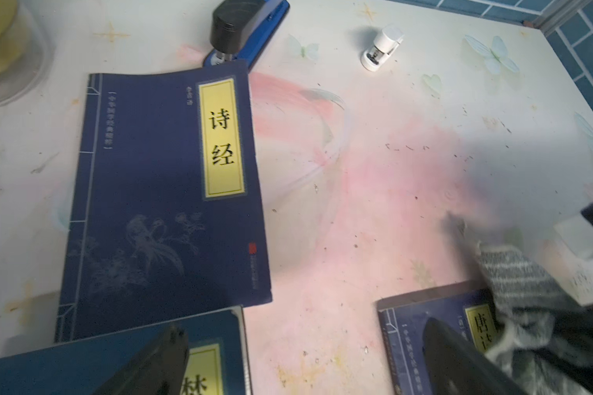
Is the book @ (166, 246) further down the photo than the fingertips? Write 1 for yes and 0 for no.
0
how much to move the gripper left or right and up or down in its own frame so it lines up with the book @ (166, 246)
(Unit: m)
left by 0.097m / down by 0.036m
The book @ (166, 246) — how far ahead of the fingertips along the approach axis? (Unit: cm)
8.2cm
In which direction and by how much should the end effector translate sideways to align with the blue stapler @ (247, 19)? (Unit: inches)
left by 1.9in
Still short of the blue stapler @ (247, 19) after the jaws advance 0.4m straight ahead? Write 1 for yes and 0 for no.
0
